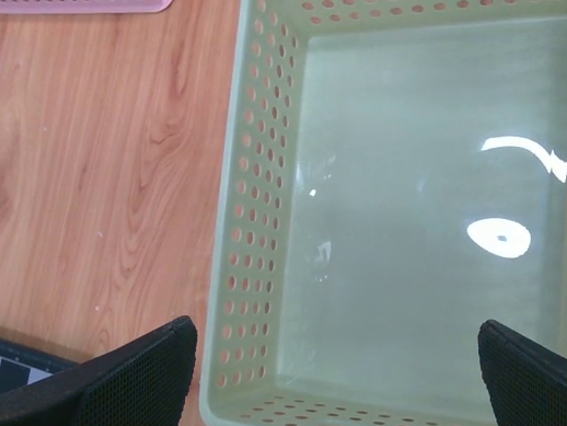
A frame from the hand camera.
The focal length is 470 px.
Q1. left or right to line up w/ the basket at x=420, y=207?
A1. right

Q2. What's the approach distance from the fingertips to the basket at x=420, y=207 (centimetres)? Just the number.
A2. 16.0

